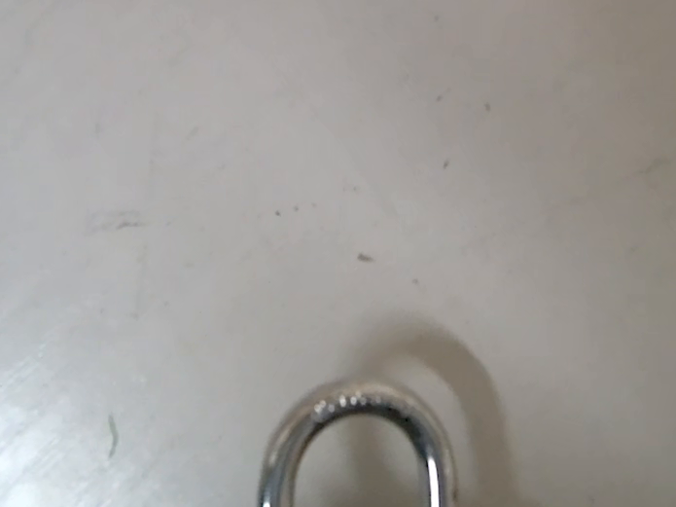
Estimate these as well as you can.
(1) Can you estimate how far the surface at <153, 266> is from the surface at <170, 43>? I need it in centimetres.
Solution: 3.4 centimetres.
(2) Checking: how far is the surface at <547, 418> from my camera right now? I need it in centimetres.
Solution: 10.0 centimetres.
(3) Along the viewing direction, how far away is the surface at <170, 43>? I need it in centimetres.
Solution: 10.6 centimetres.
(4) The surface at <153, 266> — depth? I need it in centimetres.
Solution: 10.4 centimetres.
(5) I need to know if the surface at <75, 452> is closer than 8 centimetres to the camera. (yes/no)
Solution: No.
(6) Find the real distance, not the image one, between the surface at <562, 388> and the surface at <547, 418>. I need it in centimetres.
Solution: 0.5 centimetres.
